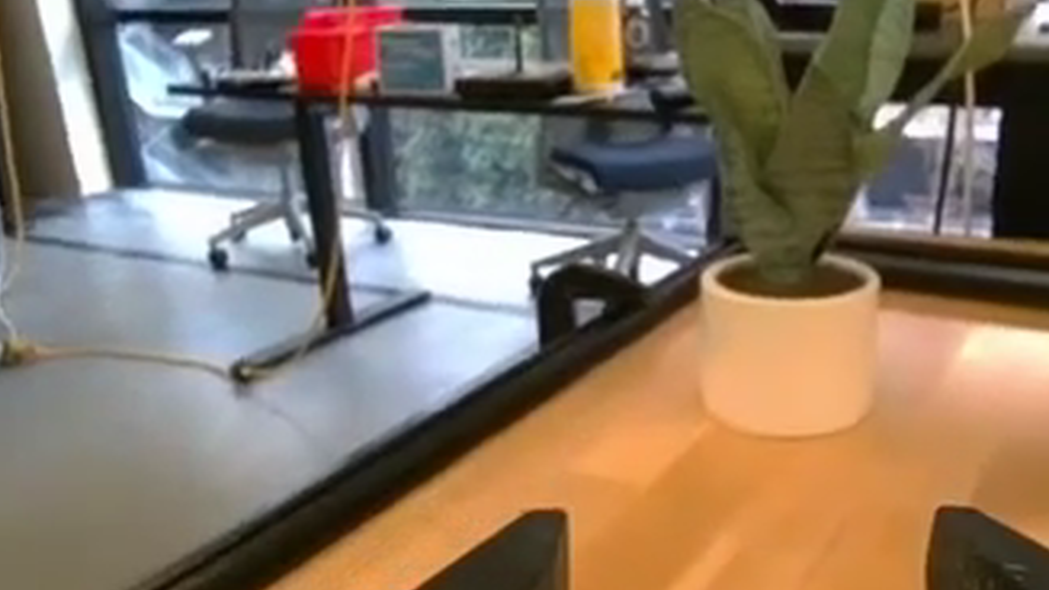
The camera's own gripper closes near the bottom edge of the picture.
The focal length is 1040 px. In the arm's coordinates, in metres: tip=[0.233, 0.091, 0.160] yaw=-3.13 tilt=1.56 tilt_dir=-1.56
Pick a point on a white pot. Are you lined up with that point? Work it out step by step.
White pot: at (787, 322)
Where the gripper would land if lowered straight down: below the image
Offset right in the image ≈ 0.049 m
Offset up in the image ≈ 0.406 m
Image right, in the arm's axes = (cos(yaw), sin(yaw)) = (cos(-3.13), sin(-3.13)) = (-1.000, -0.012)
Image up, in the arm's axes = (-sin(yaw), cos(yaw)) = (0.012, -1.000)
Move = offset right · image right + offset up · image up = 0.049 · (-1.000, -0.012) + 0.406 · (0.012, -1.000) = (-0.044, -0.407) m
New position = tip + move = (0.233, 0.091) + (-0.044, -0.407) = (0.189, -0.316) m
Distance to move = √((-0.044)² + (-0.407)²) = 0.409 m
Lined up (within 0.02 m)? 0.409 ≥ 0.02, so no
